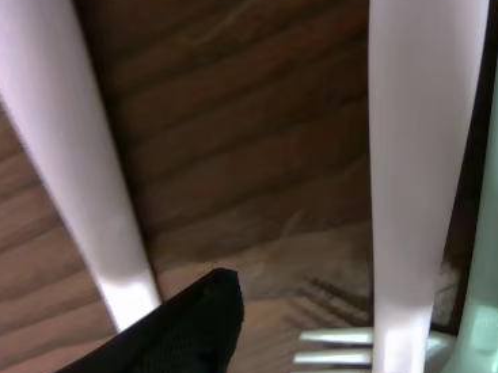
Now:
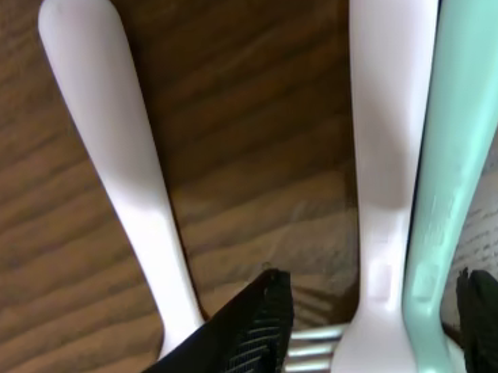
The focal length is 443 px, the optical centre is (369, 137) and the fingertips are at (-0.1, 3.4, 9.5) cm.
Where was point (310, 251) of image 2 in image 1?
[307, 271]
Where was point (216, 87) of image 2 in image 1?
[189, 63]
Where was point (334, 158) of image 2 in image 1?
[341, 157]
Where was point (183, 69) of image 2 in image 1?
[147, 38]
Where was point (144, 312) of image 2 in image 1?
[103, 333]
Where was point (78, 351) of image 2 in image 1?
out of view
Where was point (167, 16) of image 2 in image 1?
out of view
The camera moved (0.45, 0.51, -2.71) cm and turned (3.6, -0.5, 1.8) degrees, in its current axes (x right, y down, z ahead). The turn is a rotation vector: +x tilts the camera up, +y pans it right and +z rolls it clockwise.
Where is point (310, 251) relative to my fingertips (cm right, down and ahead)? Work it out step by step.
Match in image 1: (307, 271)
Lens distortion: small
Corrected for the turn = (307, 271) rotated by (-3.6, 0.5, -1.8) degrees = (314, 304)
Disparity in y = 304 - 251 = 53 px
Pixels from centre = 304 - 137 = 167 px
Depth = (focal length * move down - pixels from centre * move ahead) / disparity = (443 * 0.51 - 167 * (-2.71)) / 53 = (225.93 - (-452.57)) / 53 = 678.5 / 53 = 12.8 cm
Right of the camera = (x - centre x) * depth / focal length = (310 - 369) * 12.8 / 443 = -1.7 cm
Down from the camera = (y - centre y) * depth / focal length = (251 - 137) * 12.8 / 443 = 3.3 cm
Offset = (right, down, depth) - fingertips = (-1.7, 3.3, 12.8) - (-0.1, 3.4, 9.5) = (-1.6, -0.1, 3.3) cm
Is that point where the fingertips would close? no
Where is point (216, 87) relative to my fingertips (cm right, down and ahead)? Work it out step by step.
Match in image 1: (189, 63)
Lens distortion: small
Corrected for the turn = (189, 63) rotated by (-3.6, 0.5, -1.8) degrees = (193, 97)
Disparity in x = 193 - 216 = -23 px
Pixels from centre = 193 - 369 = -176 px
Depth = (focal length * move right - pixels from centre * move ahead) / disparity = (443 * 0.45 - (-176) * (-2.71)) / (-23) = (199.35 - 476.96) / (-23) = -277.61 / (-23) = 12.1 cm
Right of the camera = (x - centre x) * depth / focal length = (216 - 369) * 12.1 / 443 = -4.2 cm
Down from the camera = (y - centre y) * depth / focal length = (87 - 137) * 12.1 / 443 = -1.4 cm
Offset = (right, down, depth) - fingertips = (-4.2, -1.4, 12.1) - (-0.1, 3.4, 9.5) = (-4.1, -4.8, 2.6) cm
Is that point where the fingertips would close? no
